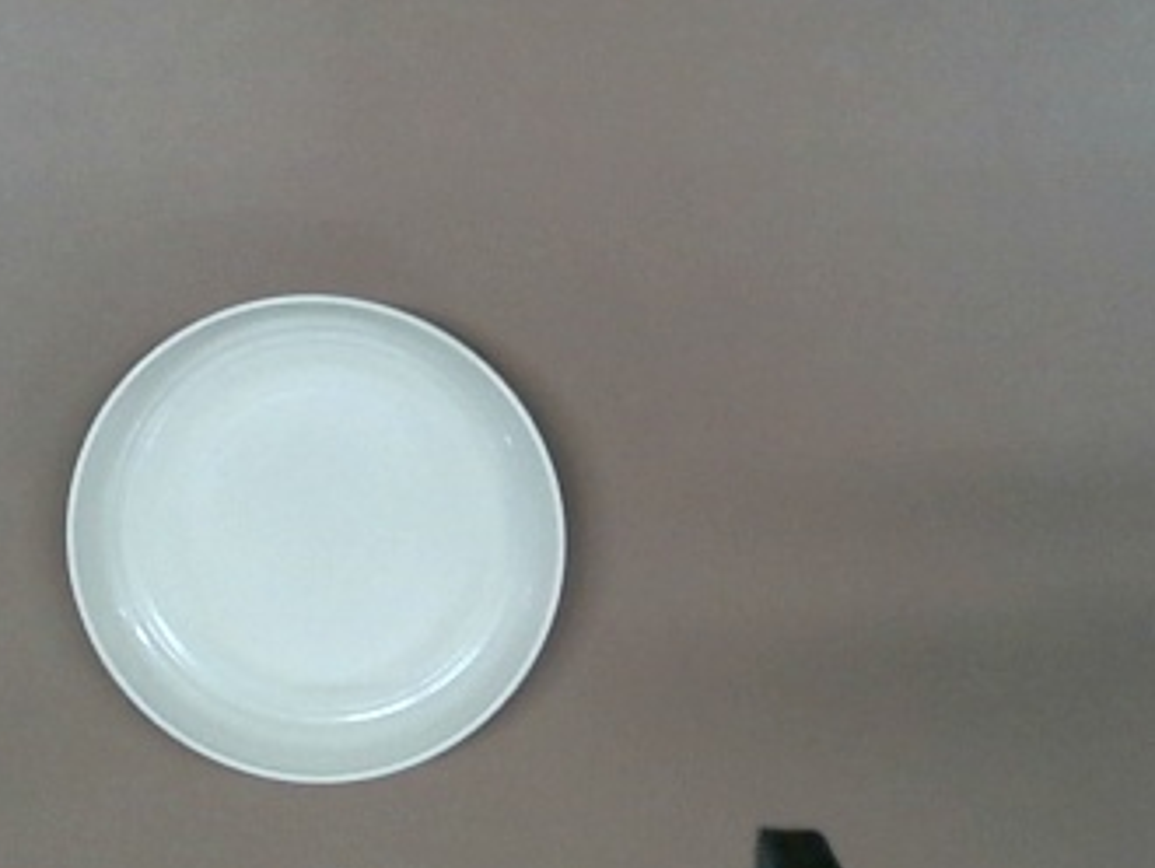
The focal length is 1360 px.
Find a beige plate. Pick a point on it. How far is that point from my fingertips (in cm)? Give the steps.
Where the fingertips would meet: at (367, 859), depth ≈ 16.4 cm
Beige plate: at (316, 537), depth ≈ 55.5 cm
Ahead = object depth - fingertip depth = 55.5 - 16.4 = 39.1 cm
Right of the fingertips ≈ -4.6 cm
Down from the fingertips ≈ 1.0 cm
Total distance = √(ahead² + right² + down²) = √(39.1² + (-4.6)² + 1.0²) = 39.4 cm
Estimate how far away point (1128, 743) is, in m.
0.561
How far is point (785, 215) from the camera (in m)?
0.540
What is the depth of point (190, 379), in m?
0.540
